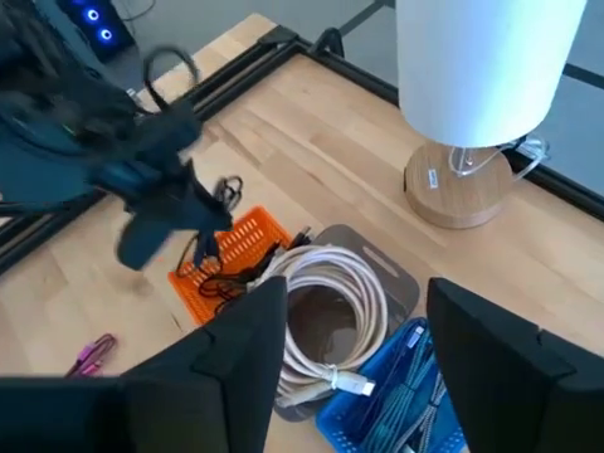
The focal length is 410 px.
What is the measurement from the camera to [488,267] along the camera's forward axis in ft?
1.651

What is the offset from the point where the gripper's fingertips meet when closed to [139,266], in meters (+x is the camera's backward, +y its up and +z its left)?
(-0.246, -0.016, 0.154)

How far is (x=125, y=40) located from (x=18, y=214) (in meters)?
2.257

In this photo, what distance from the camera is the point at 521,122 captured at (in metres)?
0.371

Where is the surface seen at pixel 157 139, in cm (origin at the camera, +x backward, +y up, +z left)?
(-35.3, 7.4, 12.2)

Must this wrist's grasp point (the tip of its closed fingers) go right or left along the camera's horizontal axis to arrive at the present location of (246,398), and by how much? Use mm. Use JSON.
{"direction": "left", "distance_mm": 26}

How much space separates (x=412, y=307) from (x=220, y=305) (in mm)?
254

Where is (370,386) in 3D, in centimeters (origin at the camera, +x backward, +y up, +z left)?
(-40.8, -16.1, -6.9)

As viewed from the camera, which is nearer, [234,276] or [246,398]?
[246,398]

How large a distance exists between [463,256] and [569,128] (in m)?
1.419

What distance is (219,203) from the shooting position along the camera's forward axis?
44.9cm

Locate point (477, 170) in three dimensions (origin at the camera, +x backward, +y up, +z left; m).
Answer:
(-0.538, 0.075, -0.237)

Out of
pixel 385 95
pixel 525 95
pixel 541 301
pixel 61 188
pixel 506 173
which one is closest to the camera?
pixel 61 188

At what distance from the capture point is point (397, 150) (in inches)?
24.80

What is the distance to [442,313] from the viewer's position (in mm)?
94

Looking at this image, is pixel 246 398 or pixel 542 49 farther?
pixel 542 49

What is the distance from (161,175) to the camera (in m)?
0.370

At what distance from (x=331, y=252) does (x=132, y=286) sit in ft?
1.085

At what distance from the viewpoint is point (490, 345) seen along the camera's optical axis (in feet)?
0.240

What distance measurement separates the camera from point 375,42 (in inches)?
82.60

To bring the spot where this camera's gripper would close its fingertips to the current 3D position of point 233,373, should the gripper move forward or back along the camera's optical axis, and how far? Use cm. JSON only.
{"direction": "back", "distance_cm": 4.6}

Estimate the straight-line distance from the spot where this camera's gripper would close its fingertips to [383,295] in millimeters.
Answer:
344

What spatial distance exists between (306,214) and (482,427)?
1.743 ft

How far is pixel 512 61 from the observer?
0.314m

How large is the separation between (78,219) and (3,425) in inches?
29.56

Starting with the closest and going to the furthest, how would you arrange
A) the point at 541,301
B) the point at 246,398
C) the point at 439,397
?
1. the point at 246,398
2. the point at 439,397
3. the point at 541,301

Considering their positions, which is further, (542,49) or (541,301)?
(541,301)
